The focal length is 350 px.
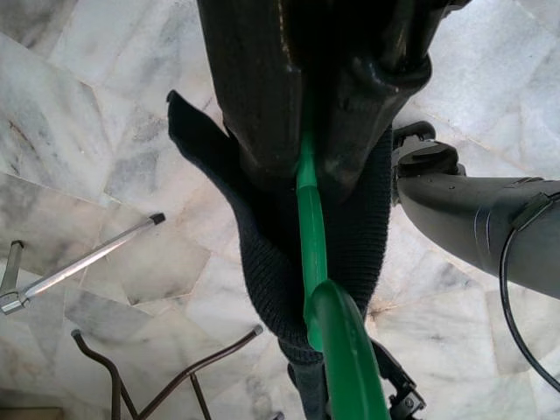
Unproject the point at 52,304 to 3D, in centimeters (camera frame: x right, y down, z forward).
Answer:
(-72.4, 27.0, 109.6)

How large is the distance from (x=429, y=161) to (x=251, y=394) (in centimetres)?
107.3

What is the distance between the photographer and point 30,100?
843 millimetres

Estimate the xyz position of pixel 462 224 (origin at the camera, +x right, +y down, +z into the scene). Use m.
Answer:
(0.166, 0.004, 0.315)

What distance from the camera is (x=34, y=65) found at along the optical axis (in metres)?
0.808

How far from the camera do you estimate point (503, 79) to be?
28.83 inches

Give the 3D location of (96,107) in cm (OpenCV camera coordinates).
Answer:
(-44.7, -27.4, 83.6)

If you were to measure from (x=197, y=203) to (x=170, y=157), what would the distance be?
0.134 metres

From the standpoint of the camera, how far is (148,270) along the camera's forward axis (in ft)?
3.333

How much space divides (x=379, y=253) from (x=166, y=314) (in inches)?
42.87

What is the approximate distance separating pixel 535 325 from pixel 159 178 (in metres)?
1.145

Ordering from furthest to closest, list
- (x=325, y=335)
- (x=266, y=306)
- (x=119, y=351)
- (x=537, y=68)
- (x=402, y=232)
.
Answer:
(x=119, y=351) → (x=402, y=232) → (x=537, y=68) → (x=266, y=306) → (x=325, y=335)

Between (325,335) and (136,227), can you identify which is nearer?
(325,335)

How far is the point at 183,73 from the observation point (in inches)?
30.93

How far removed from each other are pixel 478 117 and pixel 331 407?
0.871 metres

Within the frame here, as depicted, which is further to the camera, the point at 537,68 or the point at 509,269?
the point at 537,68

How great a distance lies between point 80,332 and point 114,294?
0.221 m

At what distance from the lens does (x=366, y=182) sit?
3.90 inches

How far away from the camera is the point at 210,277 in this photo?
3.315 ft

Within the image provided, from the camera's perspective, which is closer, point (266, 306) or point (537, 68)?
point (266, 306)

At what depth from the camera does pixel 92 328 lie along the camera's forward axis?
3.693ft

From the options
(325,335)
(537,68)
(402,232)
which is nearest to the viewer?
(325,335)

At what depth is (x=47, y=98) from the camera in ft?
2.749
